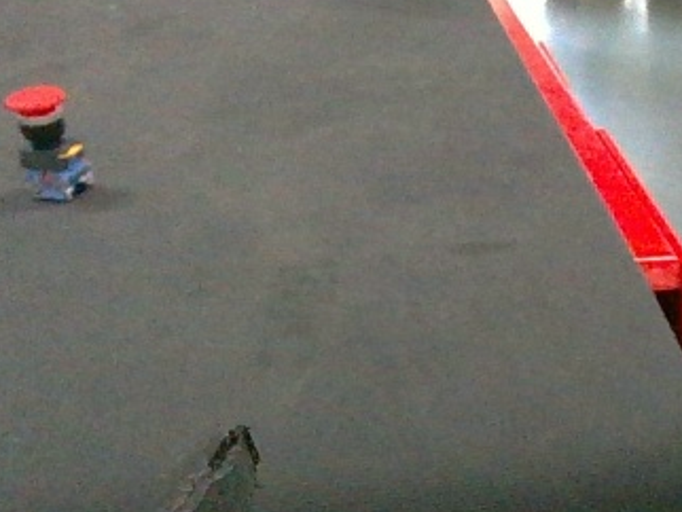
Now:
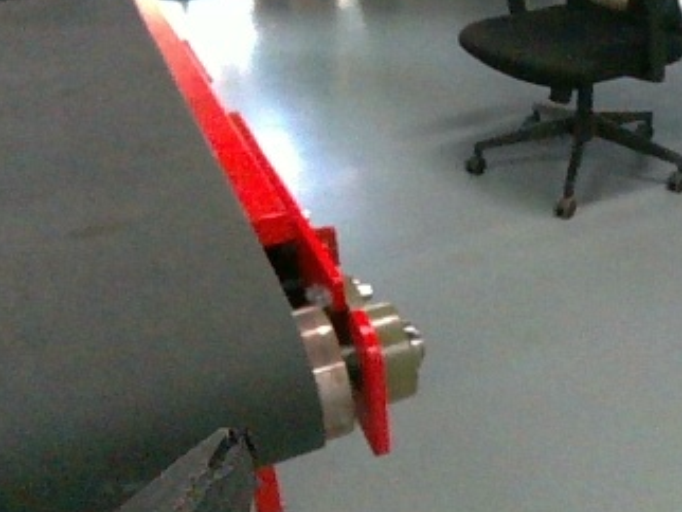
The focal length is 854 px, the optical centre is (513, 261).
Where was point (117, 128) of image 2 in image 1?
[486, 132]
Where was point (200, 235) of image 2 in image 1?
[585, 269]
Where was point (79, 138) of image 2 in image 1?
[451, 139]
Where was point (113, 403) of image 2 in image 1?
[512, 453]
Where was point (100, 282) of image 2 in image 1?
[490, 307]
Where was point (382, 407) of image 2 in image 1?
out of view
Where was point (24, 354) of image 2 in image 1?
[423, 378]
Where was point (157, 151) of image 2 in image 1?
[528, 163]
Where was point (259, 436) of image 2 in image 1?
out of view
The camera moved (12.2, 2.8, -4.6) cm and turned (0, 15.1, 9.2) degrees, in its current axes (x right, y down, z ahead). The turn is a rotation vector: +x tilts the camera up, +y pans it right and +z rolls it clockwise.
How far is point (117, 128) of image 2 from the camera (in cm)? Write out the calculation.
In image 1: (486, 132)
Lens distortion: small
Corrected for the turn = (486, 132) rotated by (0, -15.1, -9.2) degrees = (233, 151)
Parallax in x = 233 - 117 = 116 px
Pixels from centre = 233 - 513 = -280 px
Depth = (focal length * move right - pixels from centre * move ahead) / parallax = (854 * 12.2 - (-280) * (-4.6)) / 116 = (10418.8 - 1288) / 116 = 9130.8 / 116 = 78.7 cm
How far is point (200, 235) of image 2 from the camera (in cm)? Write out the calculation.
In image 1: (585, 269)
Lens distortion: small
Corrected for the turn = (585, 269) rotated by (0, -15.1, -9.2) degrees = (359, 276)
Parallax in x = 359 - 200 = 159 px
Pixels from centre = 359 - 513 = -154 px
Depth = (focal length * move right - pixels from centre * move ahead) / parallax = (854 * 12.2 - (-154) * (-4.6)) / 159 = (10418.8 - 708.4) / 159 = 9710.4 / 159 = 61.1 cm
